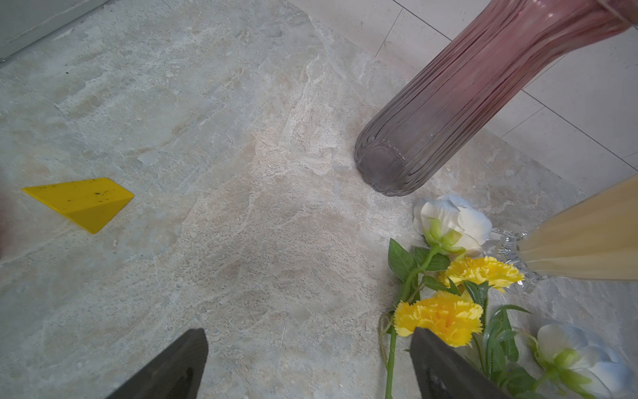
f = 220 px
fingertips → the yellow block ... 186 mm
